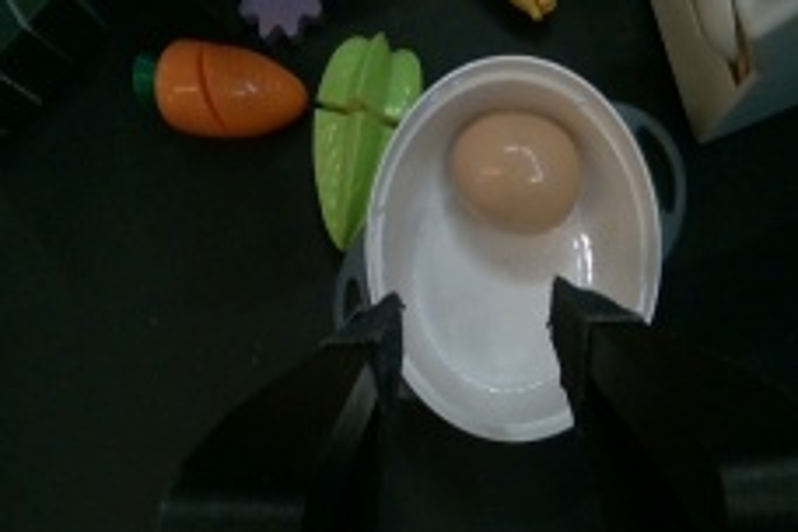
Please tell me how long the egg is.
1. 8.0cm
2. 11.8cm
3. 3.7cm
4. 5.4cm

4

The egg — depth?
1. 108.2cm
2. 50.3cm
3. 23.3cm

3

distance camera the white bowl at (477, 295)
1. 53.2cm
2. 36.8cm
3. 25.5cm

3

